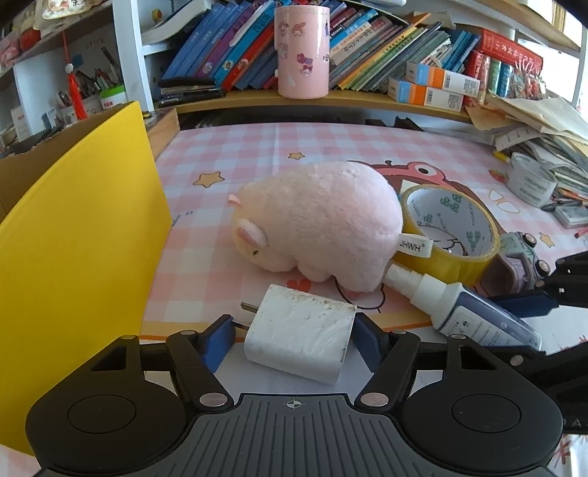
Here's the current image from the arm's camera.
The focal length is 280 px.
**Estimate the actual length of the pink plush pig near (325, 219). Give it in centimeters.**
10.3 cm

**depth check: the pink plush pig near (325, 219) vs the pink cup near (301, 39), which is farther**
The pink cup

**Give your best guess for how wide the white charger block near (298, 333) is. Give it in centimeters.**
4.7 cm

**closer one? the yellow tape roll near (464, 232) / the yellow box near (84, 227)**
The yellow box

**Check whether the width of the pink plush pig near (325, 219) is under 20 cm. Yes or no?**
Yes

